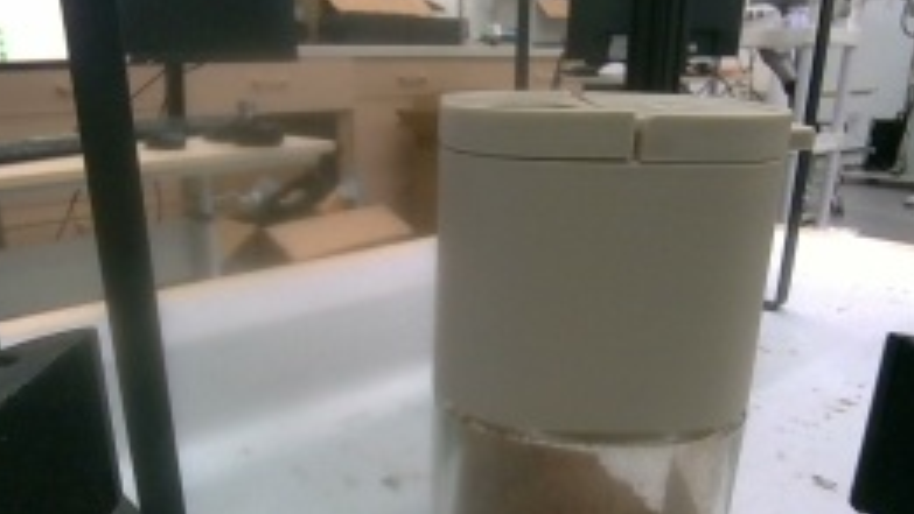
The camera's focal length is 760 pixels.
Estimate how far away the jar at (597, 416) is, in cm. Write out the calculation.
Actual size: about 5.5 cm
Endpoints: (435, 412), (743, 421)
Size in the image = sqrt((743 - 435)^2 + (421 - 412)^2) = 308 px
Depth = focal length * actual size / size in the image = 760 * 5.5 / 308 = 13.6 cm
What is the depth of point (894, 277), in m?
0.487
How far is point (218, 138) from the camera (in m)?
1.570
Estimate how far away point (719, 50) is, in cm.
225.7
